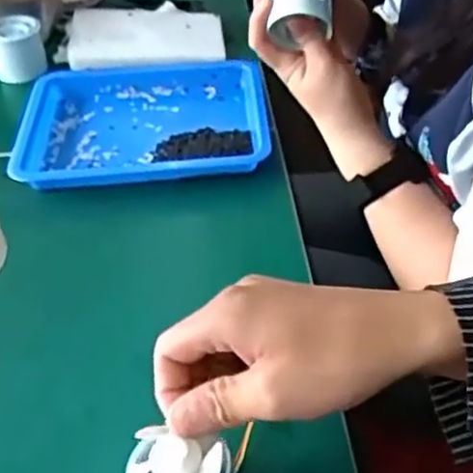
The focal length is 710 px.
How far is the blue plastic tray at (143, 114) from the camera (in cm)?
65.9
